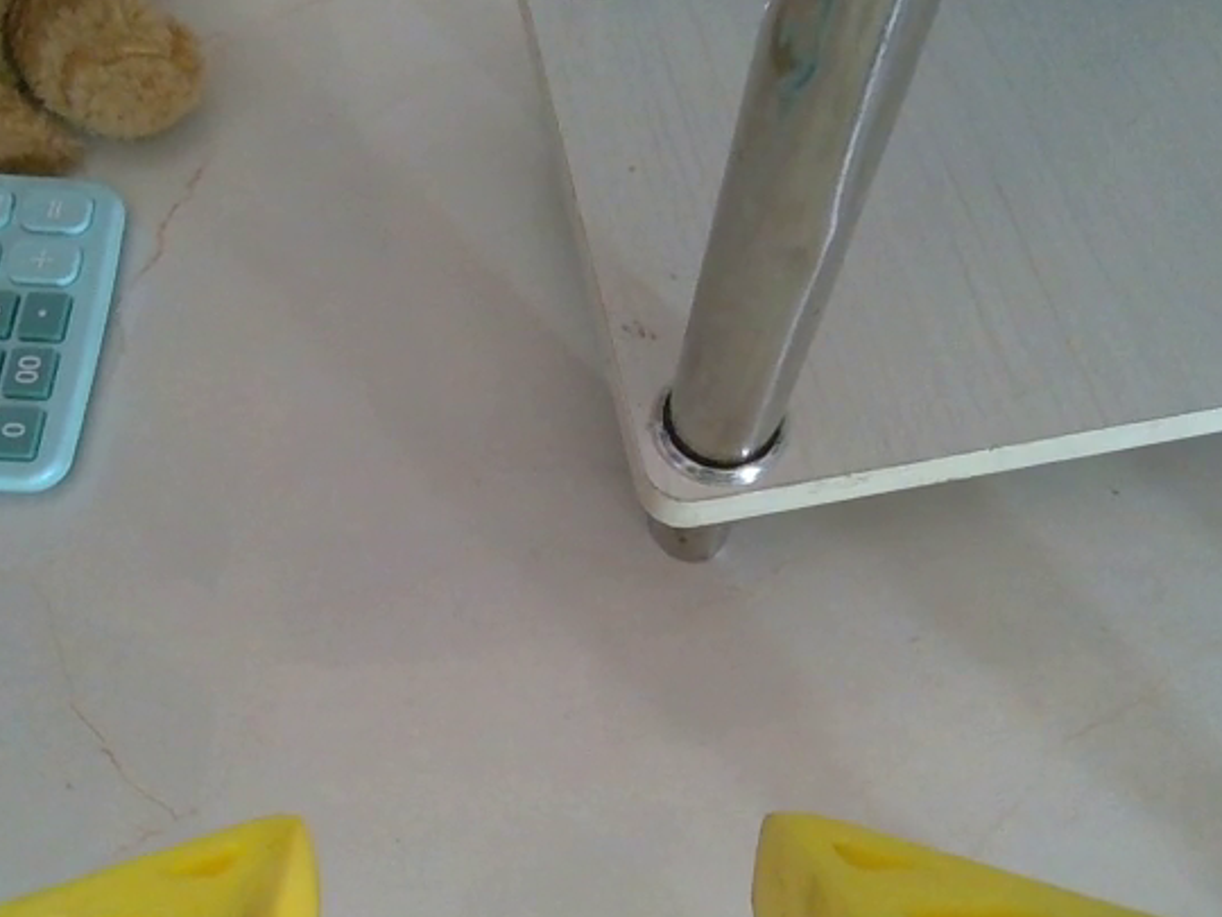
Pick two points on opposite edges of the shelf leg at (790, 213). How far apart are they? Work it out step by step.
True size ≈ 2.2 cm
Edge pixels: (721, 188), (851, 236)
Size in the image = sqrt((851 - 721)^2 + (236 - 188)^2) = 139 px
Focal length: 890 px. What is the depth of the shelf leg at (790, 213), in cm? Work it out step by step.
Depth = focal length * true size / size in the image = 890 * 2.2 / 139 = 14.1 cm
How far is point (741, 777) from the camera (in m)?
0.24
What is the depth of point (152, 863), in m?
0.08
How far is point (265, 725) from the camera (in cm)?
25.1
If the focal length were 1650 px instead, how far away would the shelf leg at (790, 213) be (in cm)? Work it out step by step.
Depth = focal length * true size / size in the image = 1650 * 2.2 / 139 = 26.1 cm
